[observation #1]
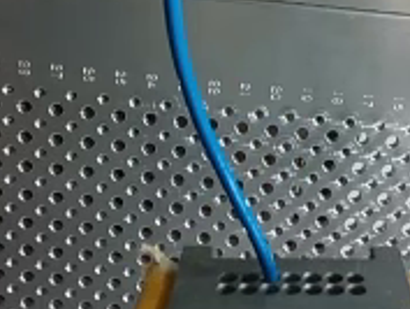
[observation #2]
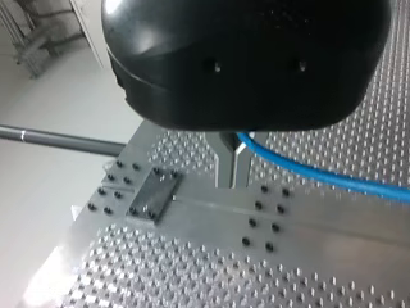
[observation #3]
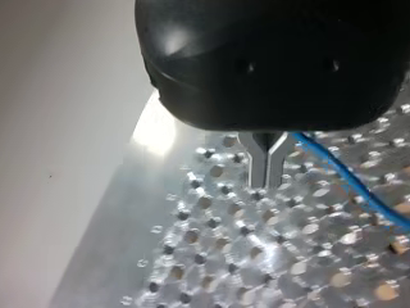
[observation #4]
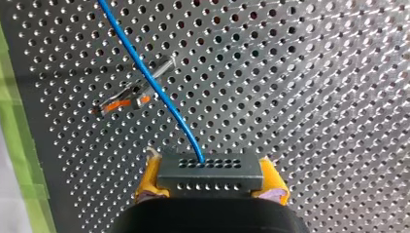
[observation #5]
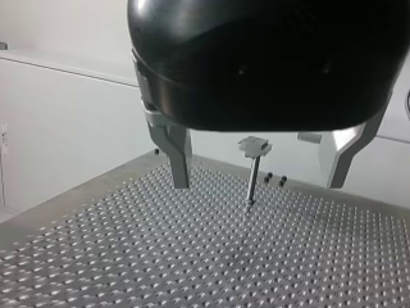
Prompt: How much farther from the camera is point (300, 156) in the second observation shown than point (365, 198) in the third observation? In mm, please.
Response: 406 mm

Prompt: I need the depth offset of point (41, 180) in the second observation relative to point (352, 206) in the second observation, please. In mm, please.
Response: 1270 mm

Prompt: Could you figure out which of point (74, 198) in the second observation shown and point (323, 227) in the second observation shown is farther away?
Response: Point (74, 198) in the second observation shown

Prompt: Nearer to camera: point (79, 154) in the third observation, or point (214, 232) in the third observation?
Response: Point (214, 232) in the third observation

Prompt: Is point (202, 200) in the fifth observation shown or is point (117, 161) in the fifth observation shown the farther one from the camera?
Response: Point (117, 161) in the fifth observation shown

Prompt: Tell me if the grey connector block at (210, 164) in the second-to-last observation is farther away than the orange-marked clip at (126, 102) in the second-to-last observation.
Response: No

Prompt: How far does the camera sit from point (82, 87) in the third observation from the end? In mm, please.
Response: 308 mm

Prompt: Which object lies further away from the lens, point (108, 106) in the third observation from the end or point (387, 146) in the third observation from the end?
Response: Point (108, 106) in the third observation from the end

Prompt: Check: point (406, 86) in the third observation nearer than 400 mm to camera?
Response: Yes

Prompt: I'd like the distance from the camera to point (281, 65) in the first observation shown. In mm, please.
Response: 438 mm

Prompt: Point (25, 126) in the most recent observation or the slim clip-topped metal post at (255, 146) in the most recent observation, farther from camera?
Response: Point (25, 126) in the most recent observation

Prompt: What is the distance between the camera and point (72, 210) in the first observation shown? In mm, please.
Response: 473 mm

